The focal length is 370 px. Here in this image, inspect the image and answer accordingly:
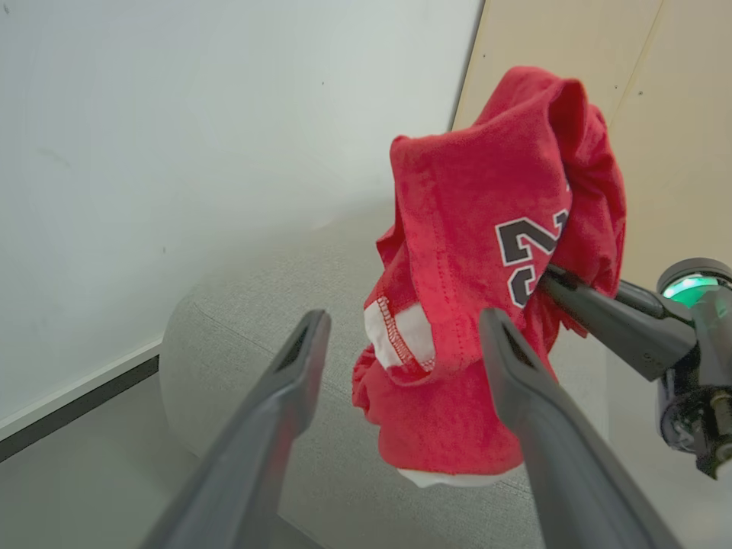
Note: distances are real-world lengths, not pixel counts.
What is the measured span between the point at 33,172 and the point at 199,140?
0.830 ft

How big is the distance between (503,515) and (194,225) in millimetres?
696

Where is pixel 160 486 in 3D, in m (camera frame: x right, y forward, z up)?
(-0.324, 0.588, -0.334)

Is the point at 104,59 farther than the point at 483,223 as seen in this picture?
Yes

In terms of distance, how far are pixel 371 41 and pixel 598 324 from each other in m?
1.054

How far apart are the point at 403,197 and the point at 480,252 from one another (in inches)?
1.57

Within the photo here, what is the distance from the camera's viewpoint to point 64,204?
21.31 inches

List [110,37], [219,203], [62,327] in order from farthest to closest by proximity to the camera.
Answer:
[219,203] → [62,327] → [110,37]

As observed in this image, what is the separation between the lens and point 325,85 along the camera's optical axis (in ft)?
2.987

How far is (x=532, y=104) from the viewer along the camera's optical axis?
0.139 meters

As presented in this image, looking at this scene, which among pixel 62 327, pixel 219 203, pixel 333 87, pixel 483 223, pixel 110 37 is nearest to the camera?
pixel 483 223

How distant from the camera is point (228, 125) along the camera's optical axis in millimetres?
726

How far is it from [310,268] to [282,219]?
0.448 m

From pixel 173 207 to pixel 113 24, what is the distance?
27.7 centimetres

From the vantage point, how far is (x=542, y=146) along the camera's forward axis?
5.53 inches

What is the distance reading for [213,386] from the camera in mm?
428

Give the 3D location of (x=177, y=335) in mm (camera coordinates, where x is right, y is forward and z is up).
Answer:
(-226, 462, -73)

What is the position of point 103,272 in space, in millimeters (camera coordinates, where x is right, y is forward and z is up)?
(-420, 623, 3)

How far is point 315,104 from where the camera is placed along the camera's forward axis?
0.904 metres

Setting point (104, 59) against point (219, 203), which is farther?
point (219, 203)

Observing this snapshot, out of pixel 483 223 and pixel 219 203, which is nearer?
pixel 483 223

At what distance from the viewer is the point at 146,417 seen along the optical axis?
2.287 feet

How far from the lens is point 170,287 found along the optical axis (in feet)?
2.456
